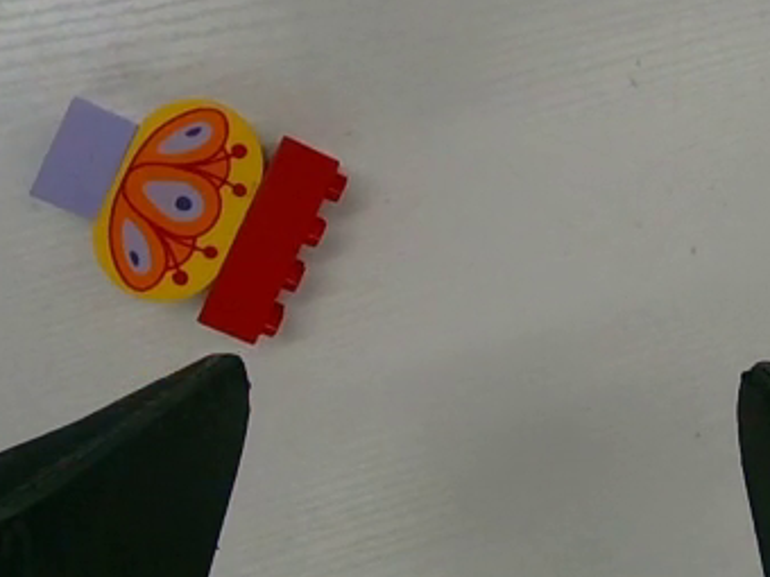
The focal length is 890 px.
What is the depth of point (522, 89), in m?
0.32
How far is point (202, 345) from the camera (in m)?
0.30
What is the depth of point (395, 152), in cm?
30.9
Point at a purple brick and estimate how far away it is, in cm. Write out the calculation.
Position in the image: (91, 139)
Endpoints: (61, 206), (105, 112)
Size in the image = √((105 − 61)² + (206 − 112)²) = 104 px
Actual size ≈ 3.0 cm
Depth = focal length × actual size / size in the image = 890 × 3.0 / 104 = 25.7 cm
